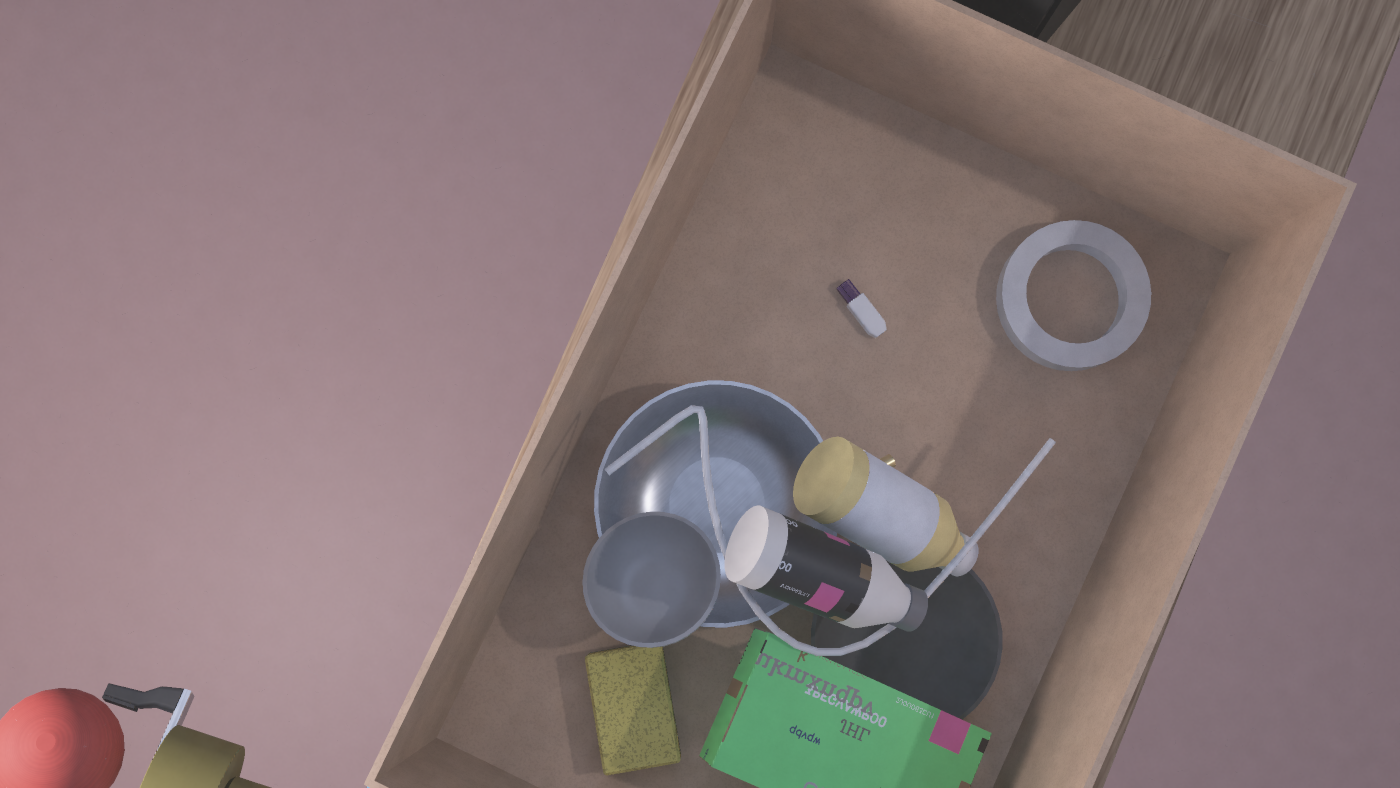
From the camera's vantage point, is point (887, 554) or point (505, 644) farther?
point (505, 644)

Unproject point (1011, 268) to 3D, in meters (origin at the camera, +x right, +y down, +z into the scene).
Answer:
(0.235, -0.095, 1.159)

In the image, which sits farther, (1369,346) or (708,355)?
(1369,346)

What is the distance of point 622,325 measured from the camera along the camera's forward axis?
3.608ft

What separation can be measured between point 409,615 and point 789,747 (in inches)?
40.54

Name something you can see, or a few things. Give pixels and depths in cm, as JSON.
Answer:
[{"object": "box", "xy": [833, 728], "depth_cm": 105.1}, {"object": "bowl", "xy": [651, 579], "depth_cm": 110.5}]

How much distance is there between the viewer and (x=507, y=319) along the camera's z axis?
201.5 centimetres

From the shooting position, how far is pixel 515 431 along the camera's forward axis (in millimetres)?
2000

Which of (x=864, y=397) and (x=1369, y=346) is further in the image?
(x=1369, y=346)

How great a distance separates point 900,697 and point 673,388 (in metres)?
0.289

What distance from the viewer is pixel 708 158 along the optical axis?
1.145 m

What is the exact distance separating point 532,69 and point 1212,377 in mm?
1214

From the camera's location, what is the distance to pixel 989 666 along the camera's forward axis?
3.680 ft

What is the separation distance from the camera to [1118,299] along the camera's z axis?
1180 mm

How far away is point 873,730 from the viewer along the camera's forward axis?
1056mm

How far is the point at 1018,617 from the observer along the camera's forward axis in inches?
45.49

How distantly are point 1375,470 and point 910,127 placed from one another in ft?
3.645

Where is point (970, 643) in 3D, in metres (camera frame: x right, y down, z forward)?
(0.201, 0.185, 1.141)
